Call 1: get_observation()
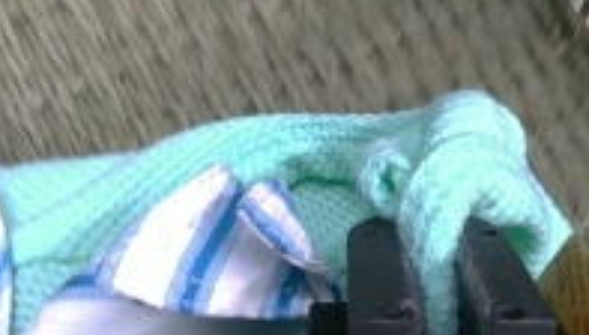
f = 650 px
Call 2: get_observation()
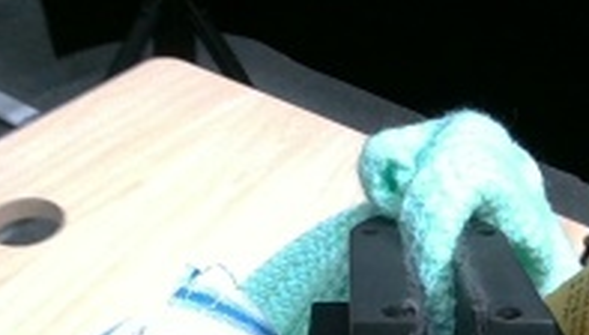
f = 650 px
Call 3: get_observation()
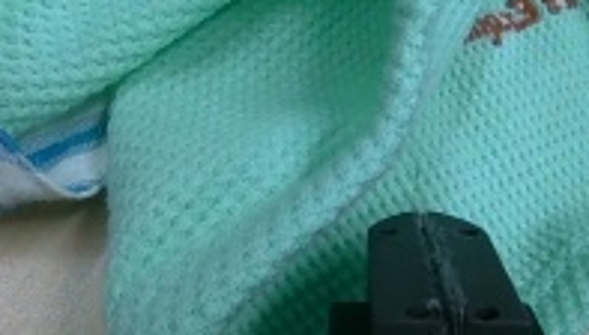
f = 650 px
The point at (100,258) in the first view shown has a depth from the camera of 0.154 m.
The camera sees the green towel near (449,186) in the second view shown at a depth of 0.100 m.
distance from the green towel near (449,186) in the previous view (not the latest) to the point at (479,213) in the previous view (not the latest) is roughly 0.011 m
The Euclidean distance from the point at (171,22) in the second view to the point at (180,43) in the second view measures 0.060 m.
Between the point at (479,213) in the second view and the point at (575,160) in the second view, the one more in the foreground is the point at (479,213) in the second view.
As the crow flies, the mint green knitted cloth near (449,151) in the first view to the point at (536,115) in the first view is 0.084 m.
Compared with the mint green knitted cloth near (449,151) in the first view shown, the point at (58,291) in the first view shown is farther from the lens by 0.043 m.
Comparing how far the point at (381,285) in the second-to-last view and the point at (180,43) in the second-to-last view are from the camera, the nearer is the point at (381,285) in the second-to-last view.
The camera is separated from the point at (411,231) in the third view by 0.093 m.
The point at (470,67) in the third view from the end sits 0.183 m from the camera.
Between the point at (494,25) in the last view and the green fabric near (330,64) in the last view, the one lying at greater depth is the point at (494,25) in the last view.
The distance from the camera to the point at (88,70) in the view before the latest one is 1.938 m.
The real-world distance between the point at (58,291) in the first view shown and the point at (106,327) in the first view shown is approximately 0.015 m.
